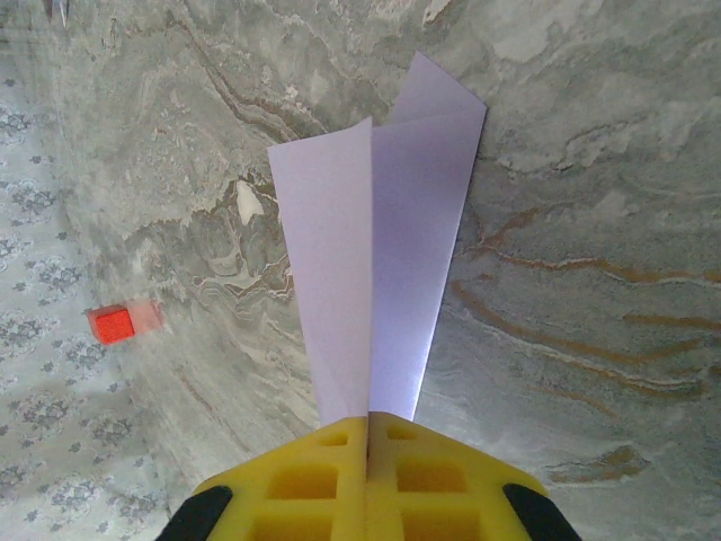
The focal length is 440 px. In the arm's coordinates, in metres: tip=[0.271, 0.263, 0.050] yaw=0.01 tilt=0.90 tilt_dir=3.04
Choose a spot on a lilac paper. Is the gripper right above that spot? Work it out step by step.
Lilac paper: pixel (372, 249)
Spot straight below the gripper: (470, 377)
Error right in the picture ≈ -0.022 m
Error up in the picture ≈ 0.032 m
Picture right, in the arm's axes = (cos(yaw), sin(yaw)) = (cos(0.01), sin(0.01)) = (1.000, 0.010)
Picture up, in the arm's axes = (-sin(yaw), cos(yaw)) = (-0.010, 1.000)
Move = error right * picture right + error up * picture up = -0.022 * (1.000, 0.010) + 0.032 * (-0.010, 1.000) = (-0.022, 0.032) m
Goal = tip + move = (0.271, 0.263) + (-0.022, 0.032) = (0.249, 0.295) m
Distance to move = sqrt((-0.022)^2 + 0.032^2) = 0.039 m
Lined up (within 0.02 m)? 0.039 >= 0.02, so no
